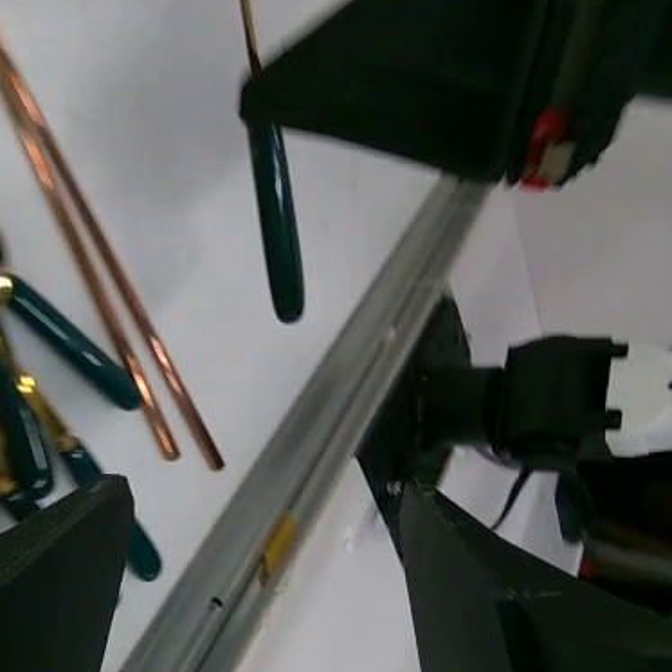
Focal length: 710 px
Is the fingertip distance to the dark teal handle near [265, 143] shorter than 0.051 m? no
